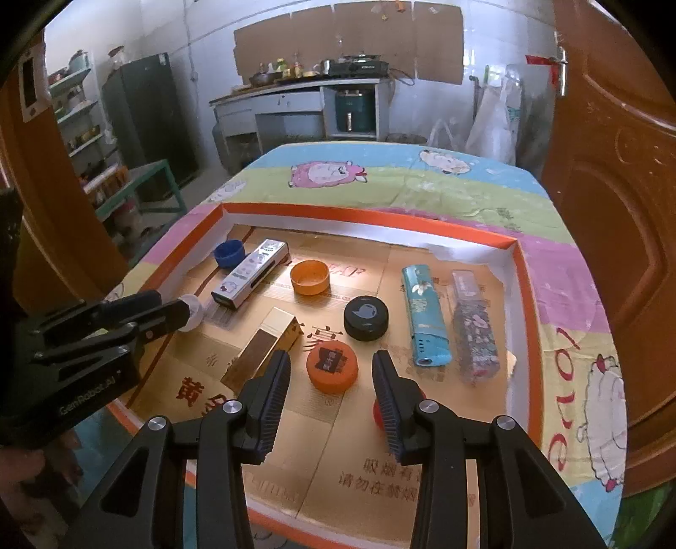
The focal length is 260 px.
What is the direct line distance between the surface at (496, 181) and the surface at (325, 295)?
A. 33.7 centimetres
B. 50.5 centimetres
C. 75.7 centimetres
A
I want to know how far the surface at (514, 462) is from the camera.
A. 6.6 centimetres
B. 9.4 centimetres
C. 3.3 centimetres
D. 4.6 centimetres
D
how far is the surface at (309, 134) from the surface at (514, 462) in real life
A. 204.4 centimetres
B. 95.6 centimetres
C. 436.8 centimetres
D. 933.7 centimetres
A
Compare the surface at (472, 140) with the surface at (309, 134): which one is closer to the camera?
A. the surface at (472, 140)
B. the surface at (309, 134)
A
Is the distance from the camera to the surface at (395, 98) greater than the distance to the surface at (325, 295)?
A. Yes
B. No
A
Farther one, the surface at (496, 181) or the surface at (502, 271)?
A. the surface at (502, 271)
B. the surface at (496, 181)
B
